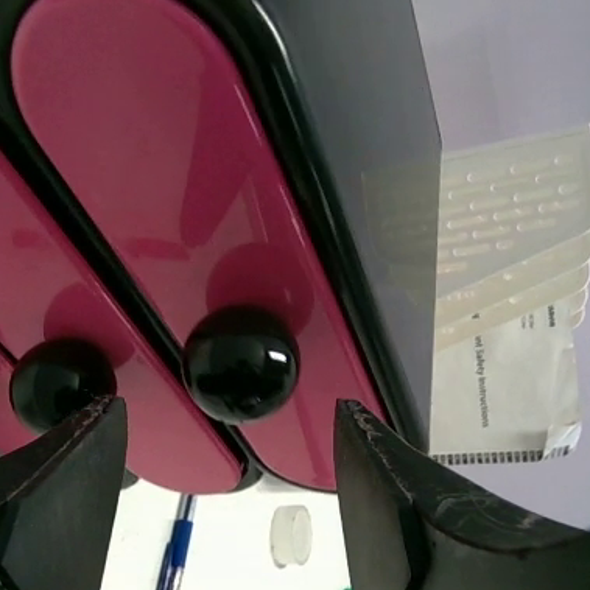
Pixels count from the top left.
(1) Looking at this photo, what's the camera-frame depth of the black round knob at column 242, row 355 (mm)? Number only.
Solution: 149
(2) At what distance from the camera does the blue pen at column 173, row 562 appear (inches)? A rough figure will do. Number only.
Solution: 15
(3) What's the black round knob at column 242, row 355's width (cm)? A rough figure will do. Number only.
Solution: 3
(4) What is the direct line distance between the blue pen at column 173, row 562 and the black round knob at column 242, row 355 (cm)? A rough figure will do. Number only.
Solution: 27
